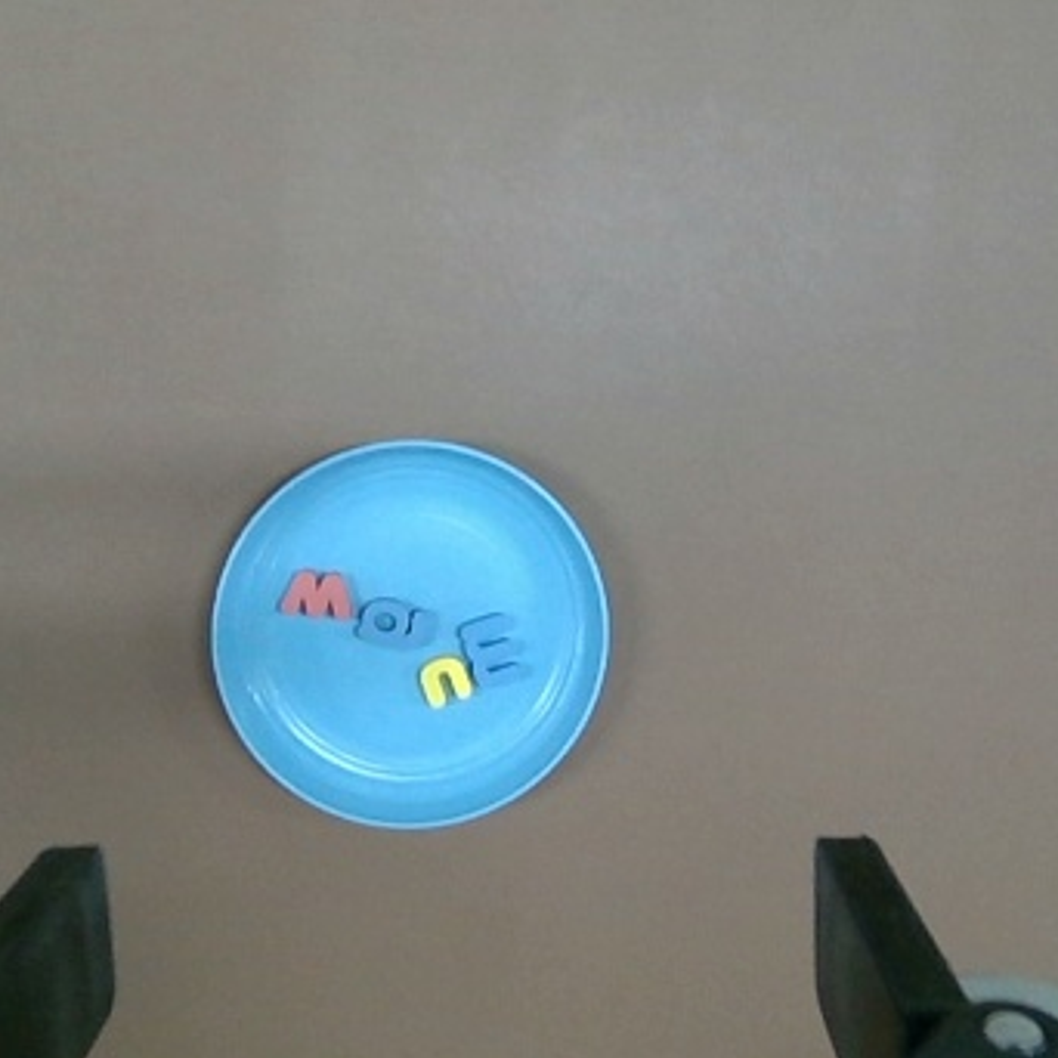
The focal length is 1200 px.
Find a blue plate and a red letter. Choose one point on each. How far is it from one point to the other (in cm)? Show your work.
Blue plate: at (409, 601), depth ≈ 61.2 cm
Red letter: at (313, 595), depth ≈ 60.3 cm
Gap across the image ≈ 4.8 cm
Depth gap = 61.2 - 60.3 = 0.9 cm
Distance = √(gap across the image² + depth gap²) = √(4.8² + 0.9²) = 4.9 cm
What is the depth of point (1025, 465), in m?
0.64
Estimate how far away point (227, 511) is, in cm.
60.4
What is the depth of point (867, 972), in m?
0.12
